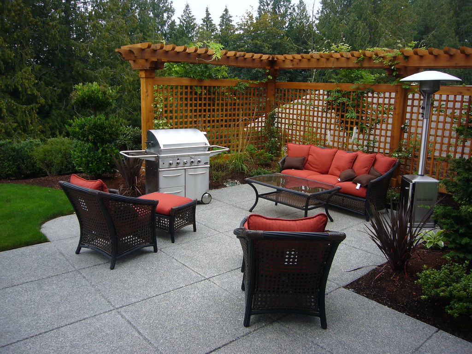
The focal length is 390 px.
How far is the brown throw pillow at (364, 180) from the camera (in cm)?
542.2
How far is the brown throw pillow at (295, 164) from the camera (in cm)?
644.1
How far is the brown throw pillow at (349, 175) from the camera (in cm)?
567.6
